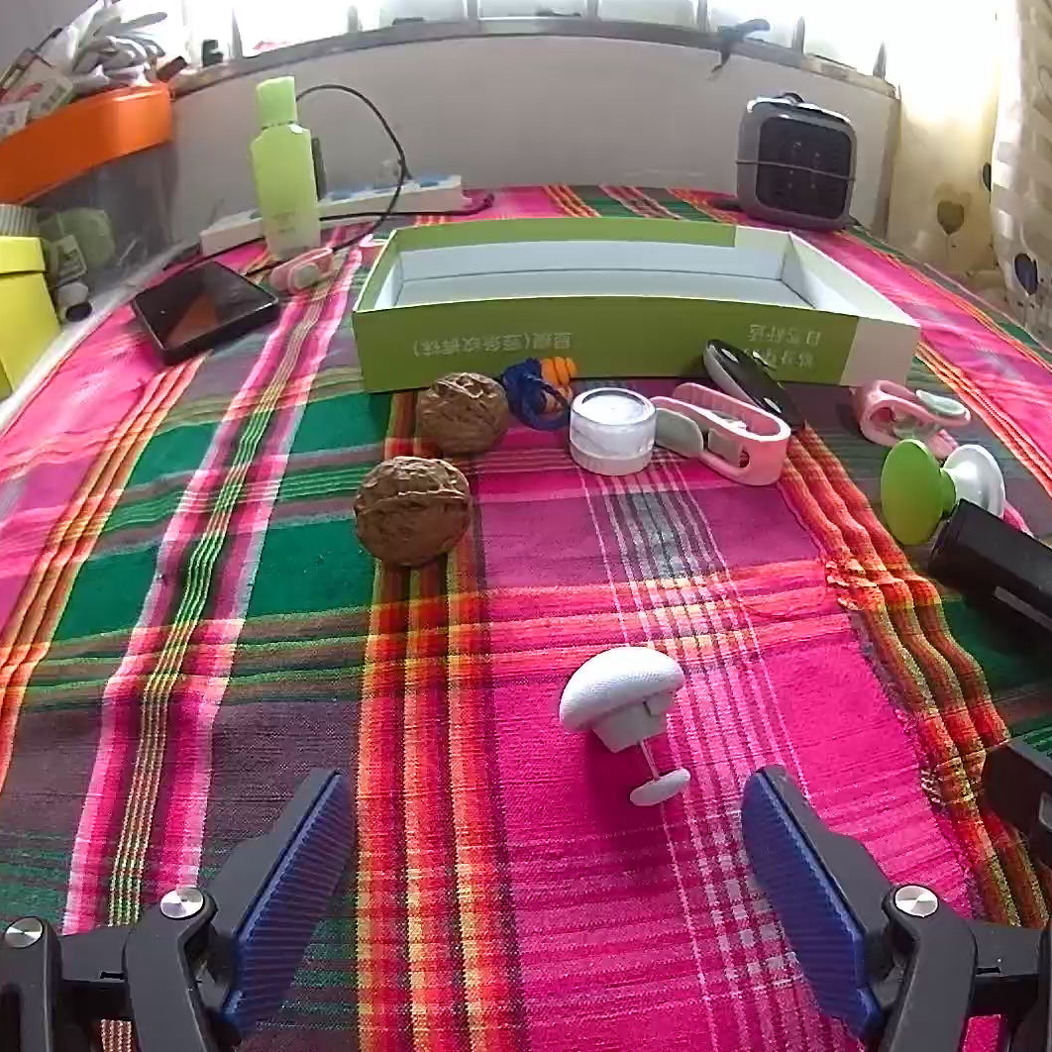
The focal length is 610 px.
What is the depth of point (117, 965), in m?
0.06
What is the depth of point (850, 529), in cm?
17.5
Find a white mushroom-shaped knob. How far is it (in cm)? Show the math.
Position in the image: (623, 703)
Endpoints: (608, 748), (683, 680)
Apparent size = √((683 - 608)² + (748 - 680)²) = 101 px
Actual size ≈ 2.0 cm
Distance from the camera = focal length × actual size / apparent size = 610 × 2.0 / 101 = 12.1 cm
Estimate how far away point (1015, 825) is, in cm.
10.3
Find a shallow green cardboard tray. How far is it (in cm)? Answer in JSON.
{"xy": [618, 327], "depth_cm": 21.4}
